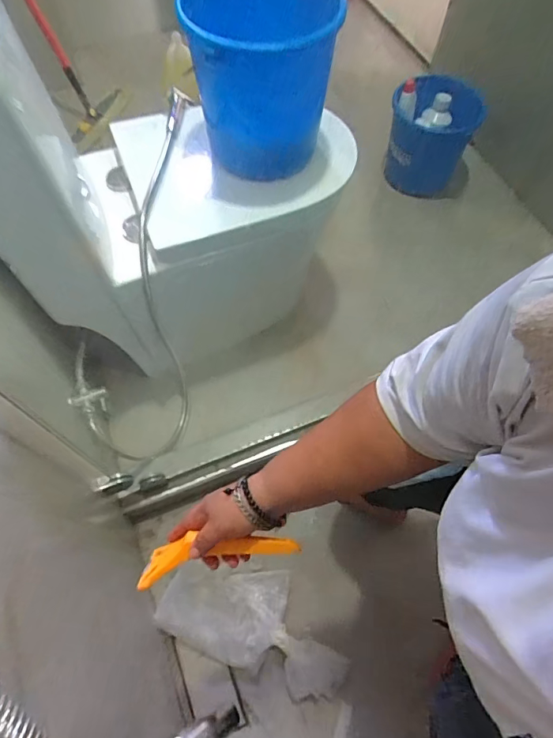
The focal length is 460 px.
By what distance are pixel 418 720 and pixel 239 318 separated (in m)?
0.908

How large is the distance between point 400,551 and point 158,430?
0.650 meters

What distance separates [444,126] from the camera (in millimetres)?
1248

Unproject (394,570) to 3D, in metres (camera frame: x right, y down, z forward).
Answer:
(0.252, 0.429, 0.971)

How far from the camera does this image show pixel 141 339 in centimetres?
100.2

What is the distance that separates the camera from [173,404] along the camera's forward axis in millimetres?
1195

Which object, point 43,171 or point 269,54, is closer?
point 43,171

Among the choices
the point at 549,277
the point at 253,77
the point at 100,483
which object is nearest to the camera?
the point at 549,277

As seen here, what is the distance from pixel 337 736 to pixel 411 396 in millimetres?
830

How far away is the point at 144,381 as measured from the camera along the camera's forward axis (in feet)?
3.823

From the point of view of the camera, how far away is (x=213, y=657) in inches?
35.19

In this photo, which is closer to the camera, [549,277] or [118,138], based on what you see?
[549,277]

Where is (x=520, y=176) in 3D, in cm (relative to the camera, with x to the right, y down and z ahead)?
(66.6, -52.6, 124.6)

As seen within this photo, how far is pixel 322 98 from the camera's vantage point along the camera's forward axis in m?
0.860

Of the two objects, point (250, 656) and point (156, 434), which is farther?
point (156, 434)

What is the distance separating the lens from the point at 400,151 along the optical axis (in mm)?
1252

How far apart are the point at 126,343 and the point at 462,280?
929 mm

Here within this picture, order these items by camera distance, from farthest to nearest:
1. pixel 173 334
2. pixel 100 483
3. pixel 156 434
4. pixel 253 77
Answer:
1. pixel 156 434
2. pixel 173 334
3. pixel 100 483
4. pixel 253 77

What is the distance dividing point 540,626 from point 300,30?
0.711 metres

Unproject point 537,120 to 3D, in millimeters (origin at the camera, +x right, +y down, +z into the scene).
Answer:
(712, -677, 1242)

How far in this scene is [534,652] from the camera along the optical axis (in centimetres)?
22.3

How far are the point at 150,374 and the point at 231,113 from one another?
61.6 cm

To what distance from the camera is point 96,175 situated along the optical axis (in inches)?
39.04
